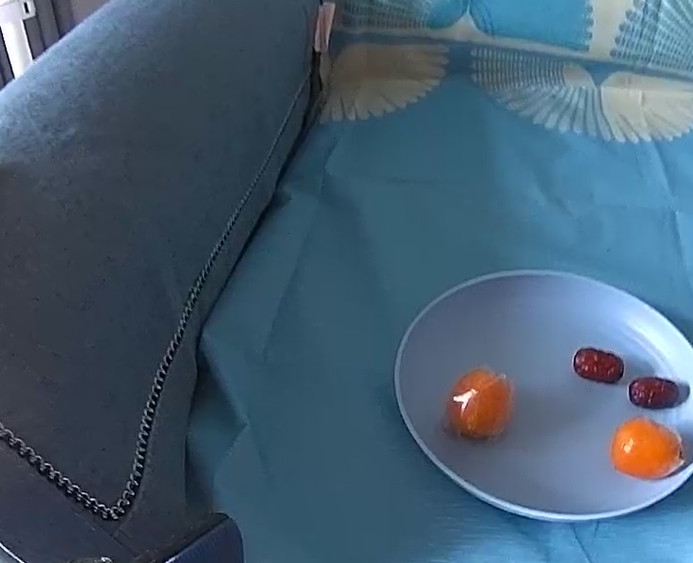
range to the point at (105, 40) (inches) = 19.5
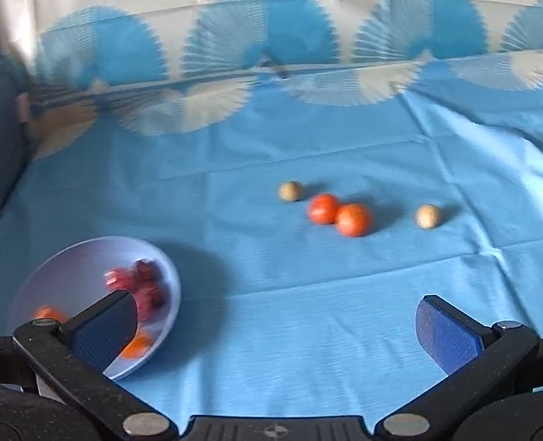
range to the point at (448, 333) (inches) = 4.3
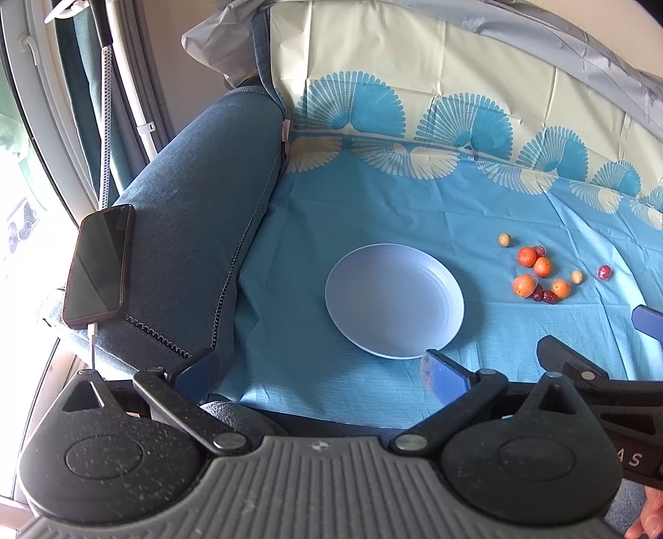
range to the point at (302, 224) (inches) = 21.4
